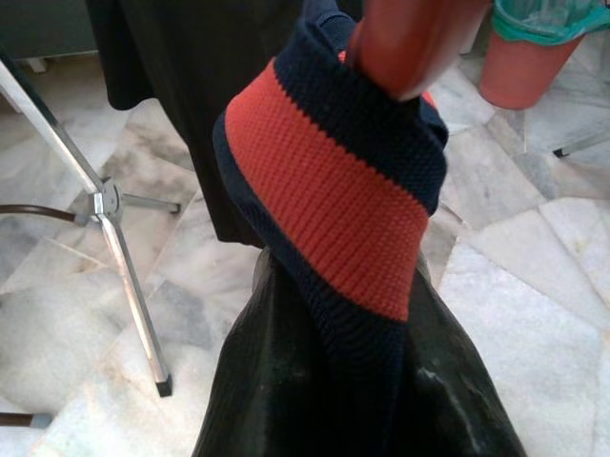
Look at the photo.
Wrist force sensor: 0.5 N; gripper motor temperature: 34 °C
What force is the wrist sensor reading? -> 0.5 N
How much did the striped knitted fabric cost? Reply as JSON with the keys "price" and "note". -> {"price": null, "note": "The photo doesn't show what the fabric cost, so I can't tell."}
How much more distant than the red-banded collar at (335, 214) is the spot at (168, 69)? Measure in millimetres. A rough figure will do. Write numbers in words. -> Four hundred fifty-seven millimetres
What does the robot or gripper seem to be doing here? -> It seems to be handling a piece of knitted clothing or fabric.
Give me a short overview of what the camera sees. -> A piece of ribbed knitted fabric in navy and red is close to the camera, above a shiny dark shape at the bottom of the view. Behind it are dark hanging cloth, a metal stand and a marble-like stone floor. A reddish bin with a green liner stands near the top right.
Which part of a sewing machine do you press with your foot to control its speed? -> The foot pedal
